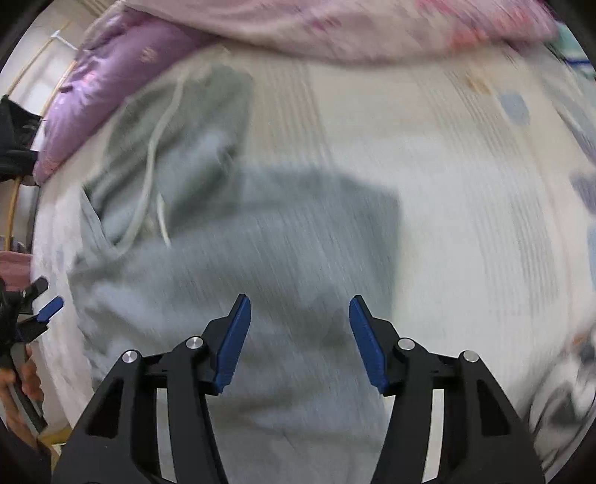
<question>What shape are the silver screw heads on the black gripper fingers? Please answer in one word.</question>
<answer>Round</answer>
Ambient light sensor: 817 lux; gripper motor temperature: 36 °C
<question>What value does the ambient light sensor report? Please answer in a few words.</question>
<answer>It reports 817 lux.</answer>
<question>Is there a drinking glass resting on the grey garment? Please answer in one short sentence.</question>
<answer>No, there is no drinking glass on the grey garment.</answer>
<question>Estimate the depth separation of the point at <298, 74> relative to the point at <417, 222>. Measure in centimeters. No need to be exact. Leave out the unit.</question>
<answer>5</answer>
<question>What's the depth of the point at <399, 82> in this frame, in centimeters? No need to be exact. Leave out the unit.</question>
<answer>21</answer>
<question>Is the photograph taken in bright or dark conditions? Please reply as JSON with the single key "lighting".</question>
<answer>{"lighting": "bright"}</answer>
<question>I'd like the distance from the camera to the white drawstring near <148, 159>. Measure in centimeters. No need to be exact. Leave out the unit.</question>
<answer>24</answer>
